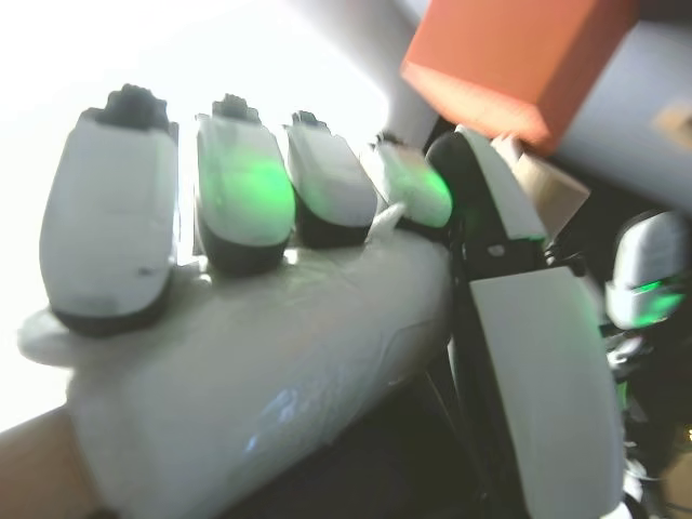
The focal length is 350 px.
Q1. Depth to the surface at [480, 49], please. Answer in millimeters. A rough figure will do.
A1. 184 mm

